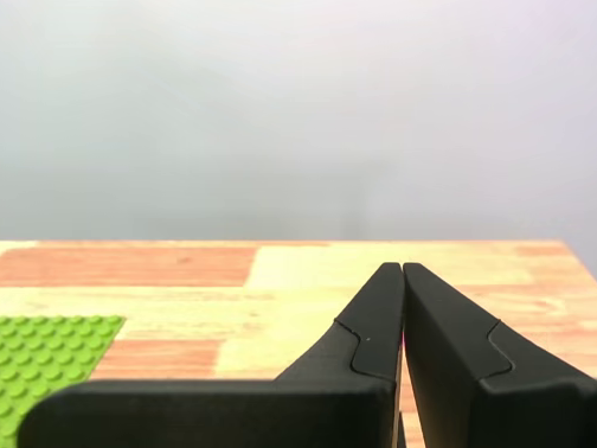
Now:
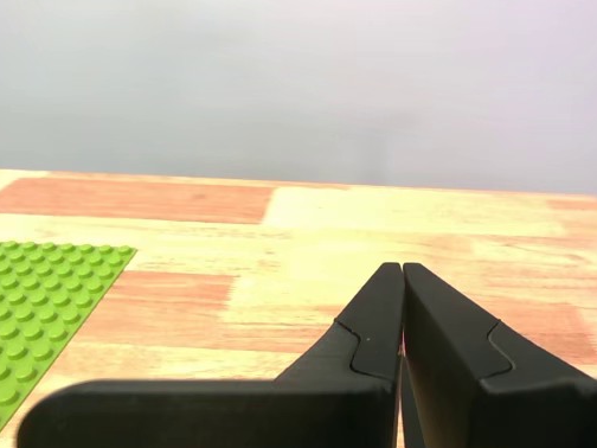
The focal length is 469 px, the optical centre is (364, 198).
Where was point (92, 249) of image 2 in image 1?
[83, 320]
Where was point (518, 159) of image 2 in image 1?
[494, 199]
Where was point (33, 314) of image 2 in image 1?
[27, 390]
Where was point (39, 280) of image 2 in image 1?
[31, 355]
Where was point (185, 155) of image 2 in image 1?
[170, 209]
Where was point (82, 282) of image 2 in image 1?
[73, 355]
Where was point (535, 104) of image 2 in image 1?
[507, 147]
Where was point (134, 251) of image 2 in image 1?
[123, 320]
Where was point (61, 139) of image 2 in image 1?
[45, 198]
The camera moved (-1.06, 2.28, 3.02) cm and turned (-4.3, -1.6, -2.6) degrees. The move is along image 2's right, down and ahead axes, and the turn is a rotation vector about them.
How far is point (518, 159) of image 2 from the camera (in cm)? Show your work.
In image 1: (494, 199)
Lens distortion: small
Without the rotation = (494, 199) rotated by (4.3, 1.6, 2.6) degrees = (509, 170)
Shift in y = 170 - 159 = 11 px
Pixels from centre = 170 - 198 = -28 px
Depth = (focal length × move down - pixels from centre × move ahead) / shift = (469 × 2.28 - (-28) × 3.02) / 11 = (1069.32 - (-84.56)) / 11 = 1153.88 / 11 = 104.9 cm
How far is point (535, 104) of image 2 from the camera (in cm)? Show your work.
In image 1: (507, 147)
Lens distortion: small
Without the rotation = (507, 147) rotated by (4.3, 1.6, 2.6) degrees = (526, 117)
Shift in y = 117 - 104 = 13 px
Pixels from centre = 117 - 198 = -81 px
Depth = (focal length × move down - pixels from centre × move ahead) / shift = (469 × 2.28 - (-81) × 3.02) / 13 = (1069.32 - (-244.62)) / 13 = 1313.94 / 13 = 101.1 cm
